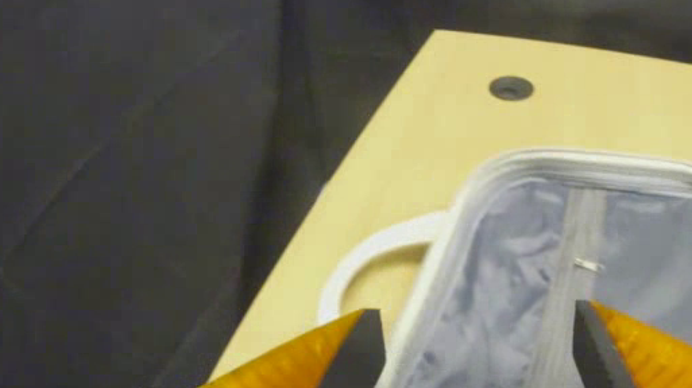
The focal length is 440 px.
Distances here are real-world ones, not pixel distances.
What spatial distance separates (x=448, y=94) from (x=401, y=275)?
11.79 inches

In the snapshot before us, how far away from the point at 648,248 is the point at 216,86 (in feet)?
2.75

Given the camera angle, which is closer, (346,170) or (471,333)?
(471,333)

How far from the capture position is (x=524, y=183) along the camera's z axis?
323mm

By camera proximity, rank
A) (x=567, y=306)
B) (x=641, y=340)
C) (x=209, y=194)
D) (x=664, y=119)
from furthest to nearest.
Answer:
(x=209, y=194), (x=664, y=119), (x=567, y=306), (x=641, y=340)

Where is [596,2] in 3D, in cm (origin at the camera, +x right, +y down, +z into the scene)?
(46.8, -42.2, 64.9)

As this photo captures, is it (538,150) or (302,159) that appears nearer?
(538,150)

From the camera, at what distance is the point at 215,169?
3.049 ft

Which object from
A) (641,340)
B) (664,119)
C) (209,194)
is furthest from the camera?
(209,194)

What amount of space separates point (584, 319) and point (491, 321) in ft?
0.45

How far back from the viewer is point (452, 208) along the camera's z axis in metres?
0.29

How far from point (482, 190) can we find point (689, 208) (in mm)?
174

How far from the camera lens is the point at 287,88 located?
1.11 m

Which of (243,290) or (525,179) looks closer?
(525,179)

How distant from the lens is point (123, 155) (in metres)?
0.71

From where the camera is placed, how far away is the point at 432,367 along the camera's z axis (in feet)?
0.77

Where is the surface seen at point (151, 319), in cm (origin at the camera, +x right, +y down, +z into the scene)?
(-43.7, 31.3, 83.5)

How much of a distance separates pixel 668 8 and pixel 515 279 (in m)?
0.73

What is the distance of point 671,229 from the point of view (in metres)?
0.26

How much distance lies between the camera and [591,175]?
0.31 metres

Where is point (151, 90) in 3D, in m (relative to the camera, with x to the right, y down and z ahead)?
(-0.370, -0.191, 0.721)

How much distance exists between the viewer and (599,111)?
45.4cm

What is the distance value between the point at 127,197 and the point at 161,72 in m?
0.26
